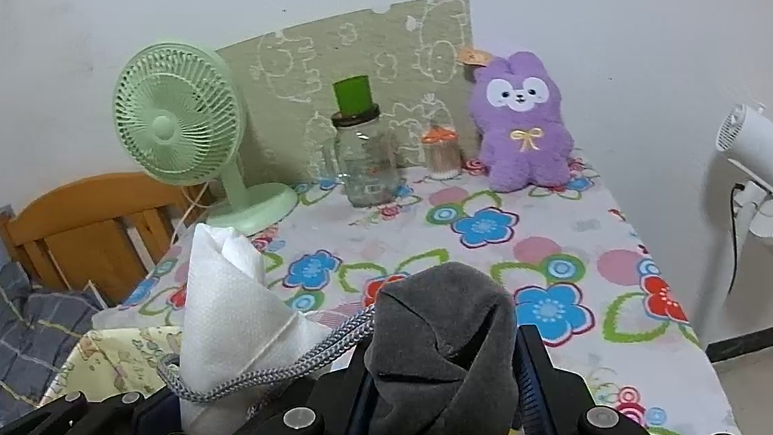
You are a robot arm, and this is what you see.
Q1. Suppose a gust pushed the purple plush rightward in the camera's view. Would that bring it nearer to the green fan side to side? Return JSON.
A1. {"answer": "no"}

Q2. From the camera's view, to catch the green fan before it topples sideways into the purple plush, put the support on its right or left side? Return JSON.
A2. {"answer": "right"}

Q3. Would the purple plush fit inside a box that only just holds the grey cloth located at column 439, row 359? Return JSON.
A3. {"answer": "no"}

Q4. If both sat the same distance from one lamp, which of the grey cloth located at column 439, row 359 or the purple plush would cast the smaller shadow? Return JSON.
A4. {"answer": "the grey cloth"}

